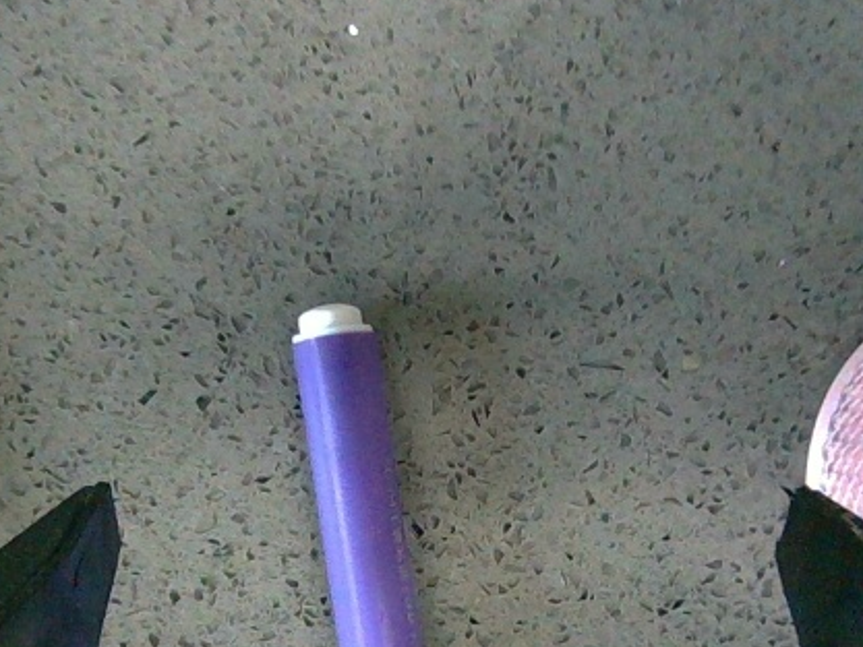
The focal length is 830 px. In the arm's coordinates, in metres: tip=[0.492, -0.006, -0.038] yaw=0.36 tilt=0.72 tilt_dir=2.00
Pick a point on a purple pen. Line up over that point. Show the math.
Purple pen: at (338, 356)
Where the gripper would land: (425, 517)
Offset right in the image ≈ -0.017 m
Offset up in the image ≈ 0.029 m
Image right, in the arm's axes = (cos(yaw), sin(yaw)) = (cos(0.36), sin(0.36)) = (0.936, 0.352)
Image up, in the arm's axes = (-sin(yaw), cos(yaw)) = (-0.352, 0.936)
Move = offset right × image right + offset up × image up = -0.017 × (0.936, 0.352) + 0.029 × (-0.352, 0.936) = (-0.026, 0.021) m
Target = tip + move = (0.492, -0.006) + (-0.026, 0.021) = (0.466, 0.015) m
Length of the move = √((-0.026)² + 0.021²) = 0.033 m
Lined up before the move (within 0.02 m)? 0.033 ≥ 0.02, so no
